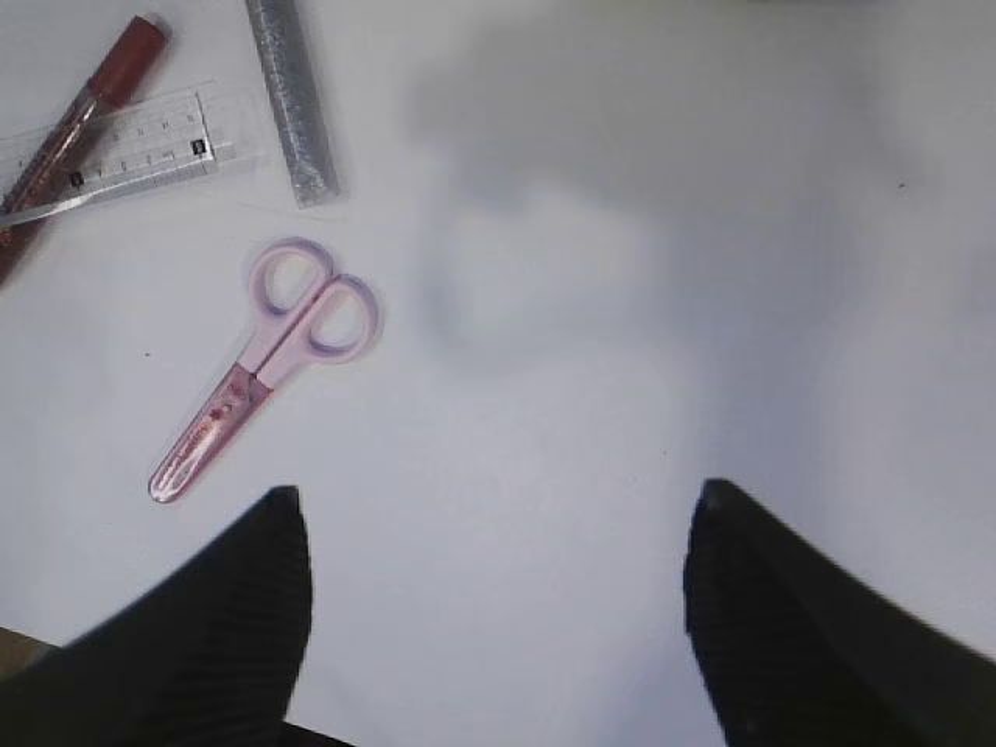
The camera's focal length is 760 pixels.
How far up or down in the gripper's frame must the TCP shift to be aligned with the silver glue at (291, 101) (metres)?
Up: 0.038 metres.
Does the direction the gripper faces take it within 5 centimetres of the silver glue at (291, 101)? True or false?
False.
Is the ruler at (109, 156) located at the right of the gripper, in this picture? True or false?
False.
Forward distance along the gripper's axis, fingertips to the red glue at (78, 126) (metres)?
0.200 metres.
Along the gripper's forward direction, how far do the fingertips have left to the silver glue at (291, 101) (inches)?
7.7 inches.
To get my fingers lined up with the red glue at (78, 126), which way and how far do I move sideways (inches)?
Left: 6.0 inches.
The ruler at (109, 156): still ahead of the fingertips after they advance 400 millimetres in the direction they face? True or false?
False.
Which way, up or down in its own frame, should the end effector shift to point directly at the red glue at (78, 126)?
Up.
